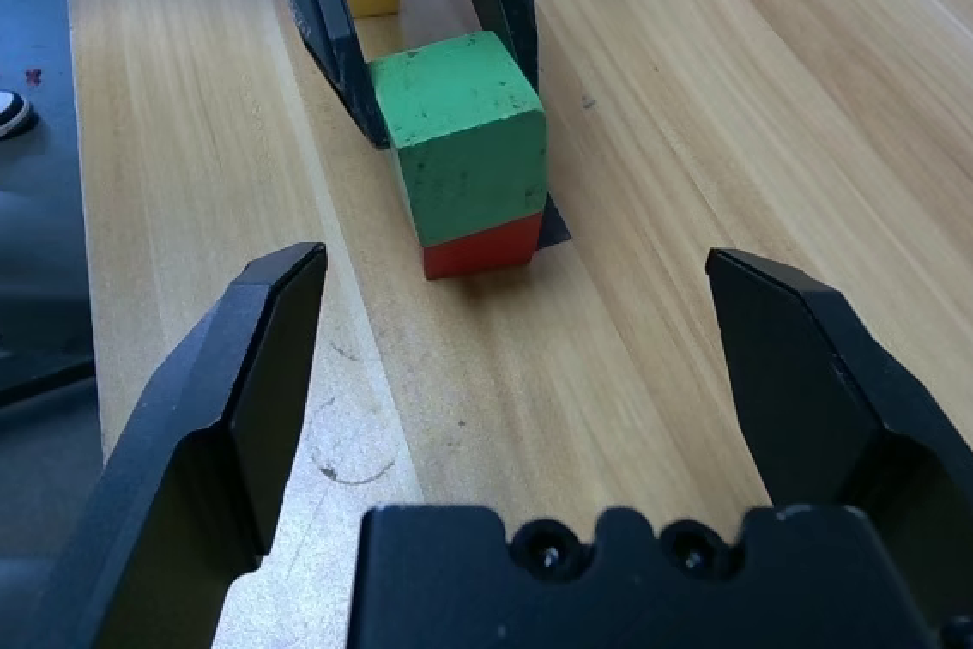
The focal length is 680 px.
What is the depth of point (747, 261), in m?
0.116
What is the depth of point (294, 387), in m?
0.108
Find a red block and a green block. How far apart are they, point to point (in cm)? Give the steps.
Red block: at (484, 248), depth ≈ 23.1 cm
Green block: at (469, 133), depth ≈ 17.1 cm
Gap across the image ≈ 3.1 cm
Depth gap = 23.1 − 17.1 = 6.0 cm
Total distance = √(gap across the image² + depth gap²) = √(3.1² + 6.0²) = 6.8 cm
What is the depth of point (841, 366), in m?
0.087
